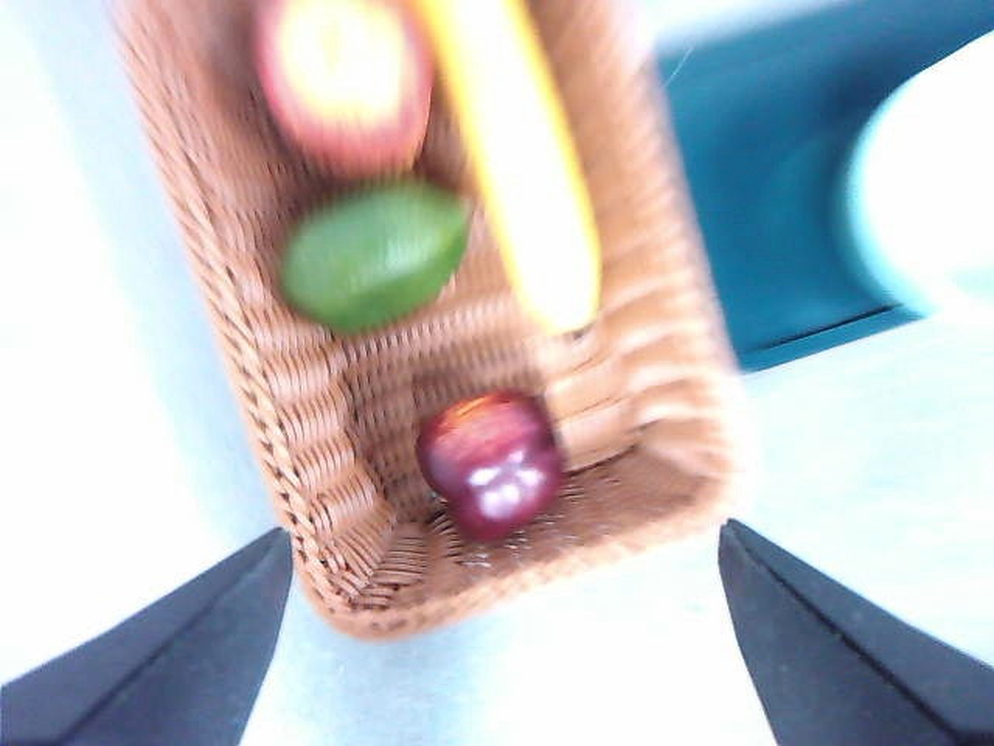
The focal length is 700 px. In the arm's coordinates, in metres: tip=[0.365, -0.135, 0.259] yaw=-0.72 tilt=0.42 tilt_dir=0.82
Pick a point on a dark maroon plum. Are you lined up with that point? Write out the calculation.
Dark maroon plum: pixel (488, 454)
Spot straight below the gripper: (507, 468)
Error right in the image ≈ -0.008 m
Error up in the image ≈ 0.006 m
Image right, in the arm's axes = (cos(yaw), sin(yaw)) = (cos(-0.72), sin(-0.72)) = (0.752, -0.659)
Image up, in the arm's axes = (-sin(yaw), cos(yaw)) = (0.659, 0.752)
Move = error right × image right + error up × image up = -0.008 × (0.752, -0.659) + 0.006 × (0.659, 0.752) = (-0.002, 0.010) m
Goal = tip + move = (0.365, -0.135) + (-0.002, 0.010) = (0.363, -0.125) m
Length of the move = √((-0.002)² + 0.010²) = 0.010 m
Lined up (within 0.02 m)? 0.010 < 0.02, so yes
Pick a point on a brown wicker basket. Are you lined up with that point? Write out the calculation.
Brown wicker basket: pixel (632, 389)
Spot straight below the gripper: (507, 468)
Error right in the image ≈ 0.061 m
Error up in the image ≈ 0.035 m
Image right, in the arm's axes = (cos(yaw), sin(yaw)) = (cos(-0.72), sin(-0.72)) = (0.752, -0.659)
Image up, in the arm's axes = (-sin(yaw), cos(yaw)) = (0.659, 0.752)
Move = error right × image right + error up × image up = 0.061 × (0.752, -0.659) + 0.035 × (0.659, 0.752) = (0.069, -0.014) m
Goal = tip + move = (0.365, -0.135) + (0.069, -0.014) = (0.434, -0.149) m
Length of the move = √(0.069² + (-0.014)²) = 0.070 m
Lined up (within 0.02 m)? 0.070 ≥ 0.02, so no
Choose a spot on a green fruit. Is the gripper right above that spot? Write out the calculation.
Green fruit: pixel (375, 255)
Spot straight below the gripper: (507, 468)
Error right in the image ≈ -0.054 m
Error up in the image ≈ 0.089 m
Image right, in the arm's axes = (cos(yaw), sin(yaw)) = (cos(-0.72), sin(-0.72)) = (0.752, -0.659)
Image up, in the arm's axes = (-sin(yaw), cos(yaw)) = (0.659, 0.752)
Move = error right × image right + error up × image up = -0.054 × (0.752, -0.659) + 0.089 × (0.659, 0.752) = (0.018, 0.103) m
Goal = tip + move = (0.365, -0.135) + (0.018, 0.103) = (0.383, -0.032) m
Length of the move = √(0.018² + 0.103²) = 0.105 m
Lined up (within 0.02 m)? 0.105 ≥ 0.02, so no
